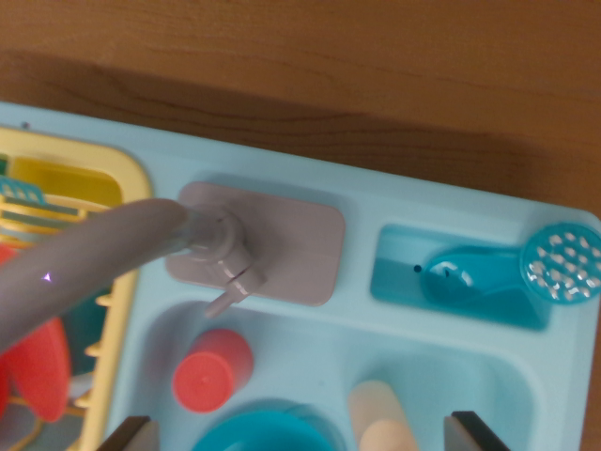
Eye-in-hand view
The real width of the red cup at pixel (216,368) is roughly 0.034 metres.
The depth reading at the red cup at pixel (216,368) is 0.296 metres.
